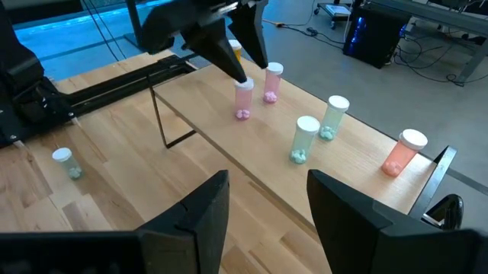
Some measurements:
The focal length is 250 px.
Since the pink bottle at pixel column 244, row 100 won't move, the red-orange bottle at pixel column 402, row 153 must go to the left in the image to meet it.
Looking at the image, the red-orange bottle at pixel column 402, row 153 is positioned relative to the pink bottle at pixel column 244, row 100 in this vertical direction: down.
